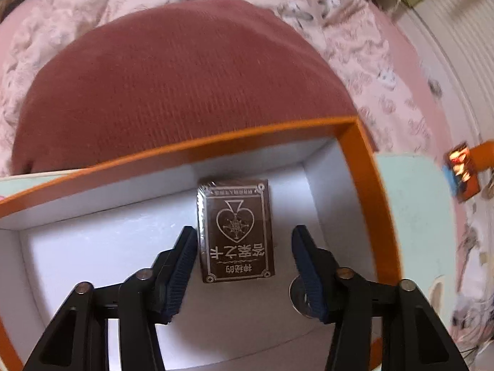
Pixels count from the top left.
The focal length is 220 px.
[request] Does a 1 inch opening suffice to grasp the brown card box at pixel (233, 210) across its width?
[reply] Nope
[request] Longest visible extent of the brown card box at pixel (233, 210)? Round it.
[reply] I'd put the brown card box at pixel (233, 210) at 2 inches.
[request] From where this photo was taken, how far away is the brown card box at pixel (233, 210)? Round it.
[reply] 5 inches, roughly.
